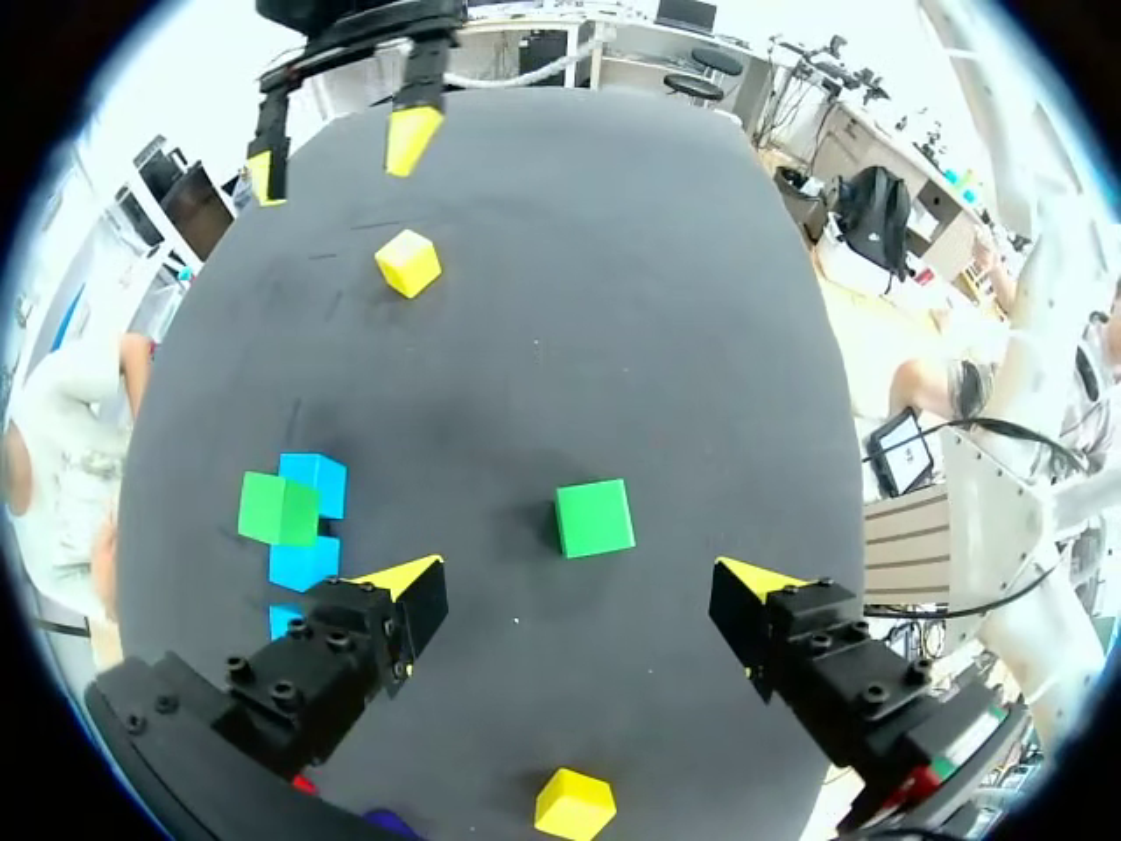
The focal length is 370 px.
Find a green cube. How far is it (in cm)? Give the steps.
Pixel: (592, 515)
Opposite edges: (559, 524), (627, 513)
Apparent span = sqrt((627 - 559)^2 + (524 - 513)^2) = 69 px
True span ≈ 2.9 cm
Distance from the camera = focal length * true span / apparent span = 370 * 2.9 / 69 = 15.6 cm
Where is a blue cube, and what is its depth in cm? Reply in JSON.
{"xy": [309, 468], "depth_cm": 15.0}
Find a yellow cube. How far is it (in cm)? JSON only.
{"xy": [407, 258], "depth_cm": 19.6}
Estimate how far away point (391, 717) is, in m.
0.134
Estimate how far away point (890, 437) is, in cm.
67.7
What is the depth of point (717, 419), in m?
0.204
